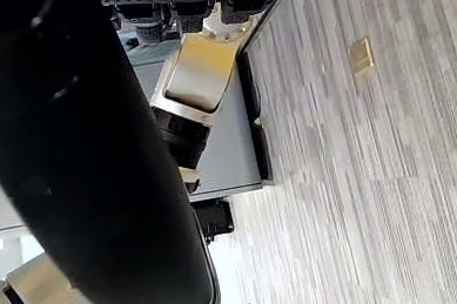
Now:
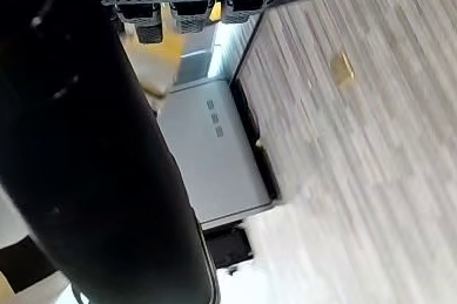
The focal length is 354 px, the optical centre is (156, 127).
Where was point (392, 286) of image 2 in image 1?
[371, 278]
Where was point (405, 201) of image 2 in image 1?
[402, 199]
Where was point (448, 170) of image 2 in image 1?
[455, 176]
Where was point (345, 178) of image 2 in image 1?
[343, 169]
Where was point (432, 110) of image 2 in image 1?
[452, 114]
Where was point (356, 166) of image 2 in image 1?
[356, 158]
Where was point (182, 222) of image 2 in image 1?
on the gripper
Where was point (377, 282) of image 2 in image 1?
[356, 271]
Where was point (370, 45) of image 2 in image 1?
[397, 36]
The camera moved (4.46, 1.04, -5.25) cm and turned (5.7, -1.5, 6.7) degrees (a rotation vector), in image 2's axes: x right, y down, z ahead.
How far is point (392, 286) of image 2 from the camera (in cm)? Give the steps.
Same point in image 1: (371, 278)
Lens distortion: small
Corrected for the turn = (371, 278) rotated by (-5.7, 1.5, -6.7) degrees = (414, 296)
Shift in x = 414 - 392 = 22 px
Pixels from centre = 414 - 156 = 258 px
Depth = (focal length * move right - pixels from centre * move ahead) / shift = (354 * 4.46 - 258 * (-5.25)) / 22 = (1578.84 - (-1354.5)) / 22 = 2933.34 / 22 = 133.3 cm
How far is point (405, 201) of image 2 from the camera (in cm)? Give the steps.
Same point in image 1: (402, 199)
Lens distortion: small
Corrected for the turn = (402, 199) rotated by (-5.7, 1.5, -6.7) degrees = (431, 207)
Shift in x = 431 - 405 = 26 px
Pixels from centre = 431 - 156 = 275 px
Depth = (focal length * move right - pixels from centre * move ahead) / shift = (354 * 4.46 - 275 * (-5.25)) / 26 = (1578.84 - (-1443.75)) / 26 = 3022.59 / 26 = 116.3 cm
